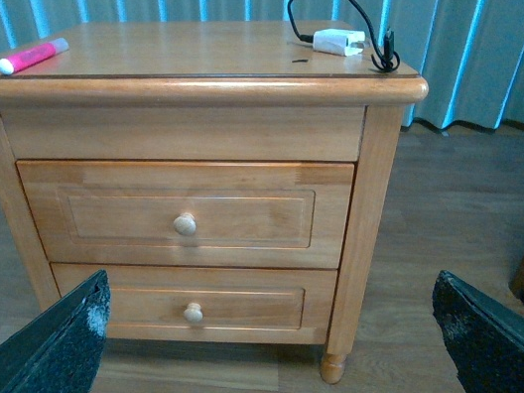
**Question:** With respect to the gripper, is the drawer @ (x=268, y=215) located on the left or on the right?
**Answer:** Right

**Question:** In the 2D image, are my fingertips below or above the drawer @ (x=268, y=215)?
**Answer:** Below

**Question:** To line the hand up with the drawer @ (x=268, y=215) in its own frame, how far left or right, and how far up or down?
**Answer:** 3.4 cm right, 18.2 cm down

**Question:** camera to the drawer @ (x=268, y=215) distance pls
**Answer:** About 45.5 cm

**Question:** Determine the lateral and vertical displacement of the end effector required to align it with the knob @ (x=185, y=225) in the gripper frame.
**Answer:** 6.1 cm left, 18.9 cm down

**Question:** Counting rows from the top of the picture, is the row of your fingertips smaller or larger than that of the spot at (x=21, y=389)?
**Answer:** Smaller

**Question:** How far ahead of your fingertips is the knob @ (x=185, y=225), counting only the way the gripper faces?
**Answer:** About 29.3 cm

